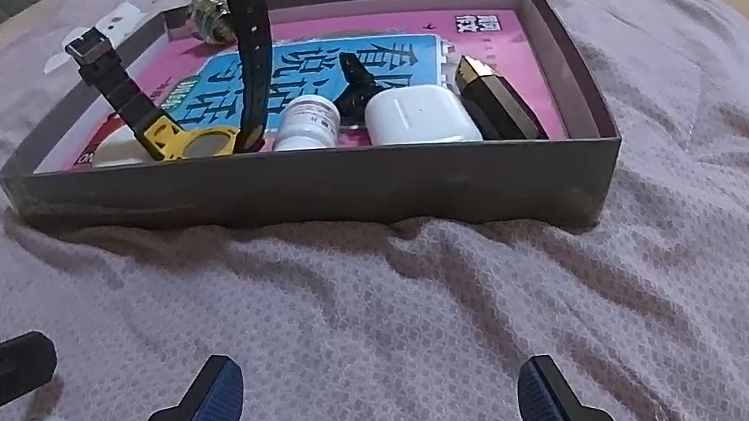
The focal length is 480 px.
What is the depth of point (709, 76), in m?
0.248
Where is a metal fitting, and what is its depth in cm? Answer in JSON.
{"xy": [208, 14], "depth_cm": 30.9}
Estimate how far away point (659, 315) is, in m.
0.144
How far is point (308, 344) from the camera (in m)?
0.163
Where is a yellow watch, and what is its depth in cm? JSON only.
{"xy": [195, 144], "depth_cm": 20.5}
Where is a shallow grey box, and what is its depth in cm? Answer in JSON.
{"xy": [315, 191], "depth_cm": 18.1}
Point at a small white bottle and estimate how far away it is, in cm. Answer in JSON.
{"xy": [308, 121], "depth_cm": 18.9}
